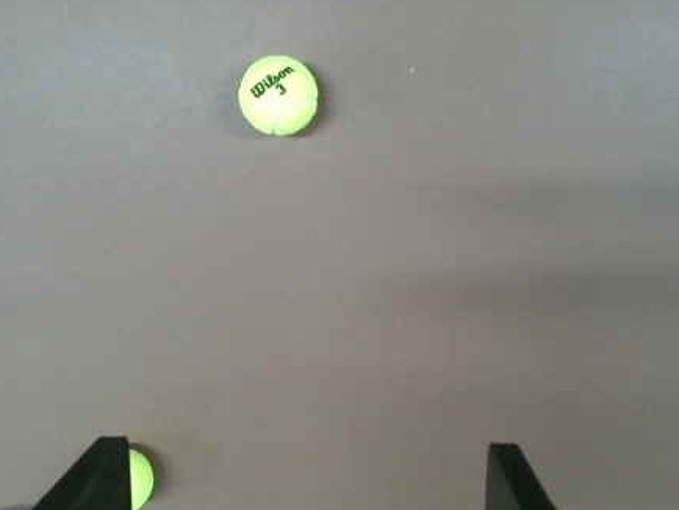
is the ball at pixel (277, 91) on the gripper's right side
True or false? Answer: false
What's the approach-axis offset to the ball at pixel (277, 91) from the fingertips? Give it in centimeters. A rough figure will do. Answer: approx. 36 cm
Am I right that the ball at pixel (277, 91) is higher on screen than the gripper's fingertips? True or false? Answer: true
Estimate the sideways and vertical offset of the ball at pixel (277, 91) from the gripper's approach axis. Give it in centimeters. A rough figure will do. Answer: 5 cm to the left and 16 cm up
